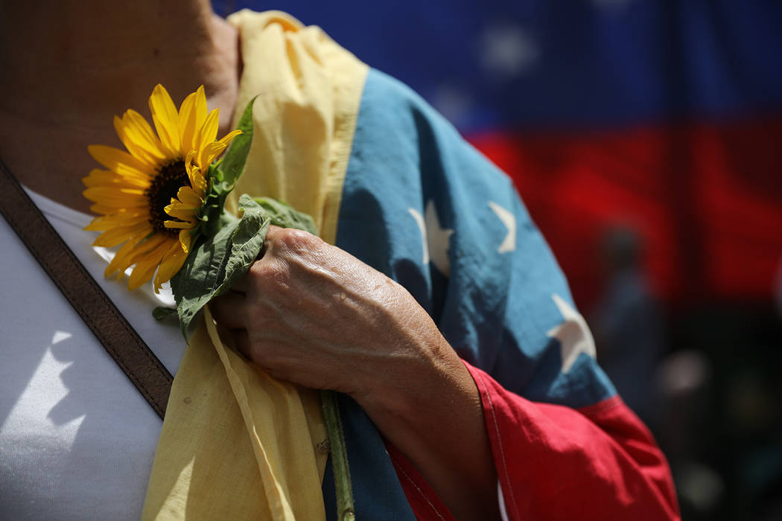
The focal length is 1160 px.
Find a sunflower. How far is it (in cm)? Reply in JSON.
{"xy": [155, 186], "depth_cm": 69.7}
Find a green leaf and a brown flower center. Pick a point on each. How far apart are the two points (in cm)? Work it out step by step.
Green leaf: pixel (220, 261), depth ≈ 68.8 cm
Brown flower center: pixel (166, 194), depth ≈ 69.5 cm
Gap in the image plane ≈ 5.2 cm
Depth gap = 69.5 - 68.8 = 0.7 cm
Total distance = √(gap in the image plane² + depth gap²) = √(5.2² + 0.7²) = 5.2 cm
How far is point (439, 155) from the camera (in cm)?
83.8
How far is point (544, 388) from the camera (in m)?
0.825
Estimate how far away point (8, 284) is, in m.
0.730
